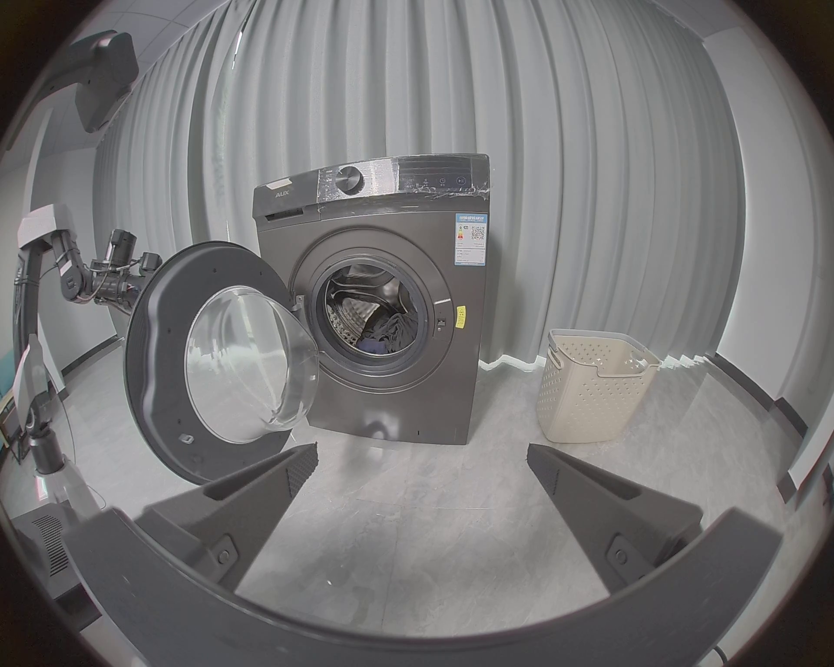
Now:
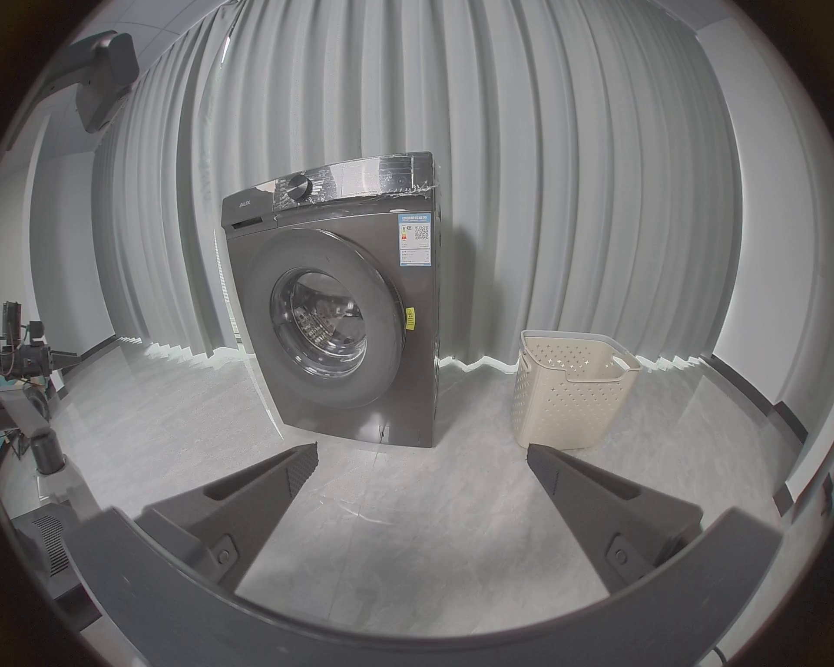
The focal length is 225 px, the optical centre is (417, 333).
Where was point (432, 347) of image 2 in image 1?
[479, 345]
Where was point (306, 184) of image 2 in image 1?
[358, 176]
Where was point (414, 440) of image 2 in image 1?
[450, 438]
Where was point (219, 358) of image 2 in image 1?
[231, 358]
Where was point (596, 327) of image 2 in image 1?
[610, 326]
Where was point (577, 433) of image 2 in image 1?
[602, 426]
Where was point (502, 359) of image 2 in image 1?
[521, 357]
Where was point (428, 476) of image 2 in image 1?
[466, 473]
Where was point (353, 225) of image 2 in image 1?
[408, 222]
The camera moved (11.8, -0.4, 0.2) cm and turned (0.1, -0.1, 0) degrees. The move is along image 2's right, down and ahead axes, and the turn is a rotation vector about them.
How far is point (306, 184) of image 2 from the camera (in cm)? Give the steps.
Same point in image 1: (358, 176)
Lens distortion: too large to triangulate
Depth by eye ≈ 40.3 cm
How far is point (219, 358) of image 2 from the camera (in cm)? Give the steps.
Same point in image 1: (231, 358)
Lens distortion: too large to triangulate
Depth by eye ≈ 127.6 cm
